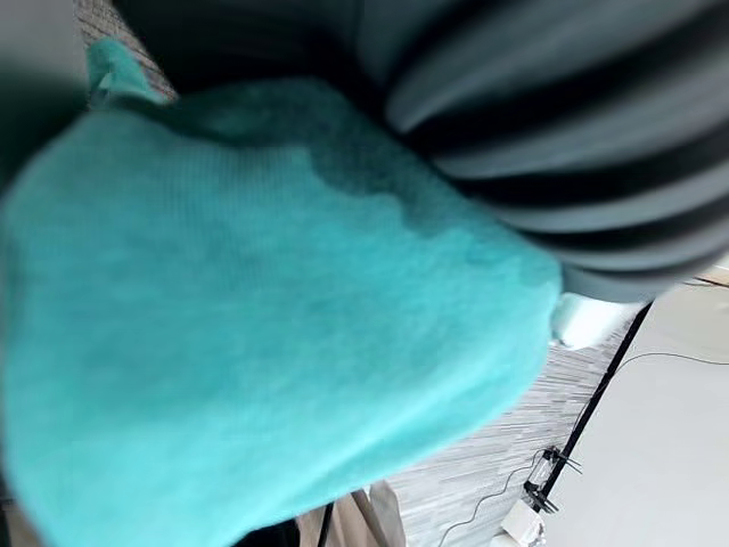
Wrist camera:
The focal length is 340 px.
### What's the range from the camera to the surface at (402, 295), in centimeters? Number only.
7.4

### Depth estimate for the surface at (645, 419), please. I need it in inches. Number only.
70.6

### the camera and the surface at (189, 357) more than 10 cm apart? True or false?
False.

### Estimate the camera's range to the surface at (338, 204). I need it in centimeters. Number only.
6.8

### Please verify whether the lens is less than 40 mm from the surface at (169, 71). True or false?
False.

